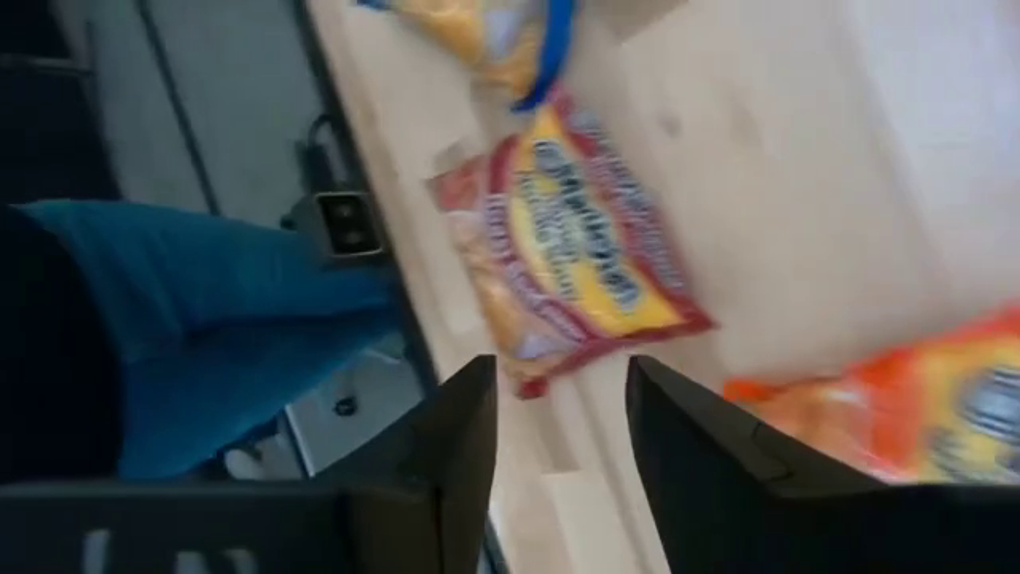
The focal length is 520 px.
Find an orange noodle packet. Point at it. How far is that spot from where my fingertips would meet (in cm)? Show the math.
Where the fingertips would meet: pixel (567, 379), depth ≈ 10.9 cm
Orange noodle packet: pixel (553, 217), depth ≈ 24.3 cm
Forward = object depth − fingertip depth = 24.3 − 10.9 = 13.4 cm
Right of the fingertips ≈ 0.7 cm
Down from the fingertips ≈ -5.3 cm
Total distance = √(forward² + right² + down²) = √(13.4² + 0.7² + (-5.3)²) = 14.4 cm
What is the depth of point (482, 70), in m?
0.271
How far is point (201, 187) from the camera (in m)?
1.829
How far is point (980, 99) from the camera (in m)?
0.192
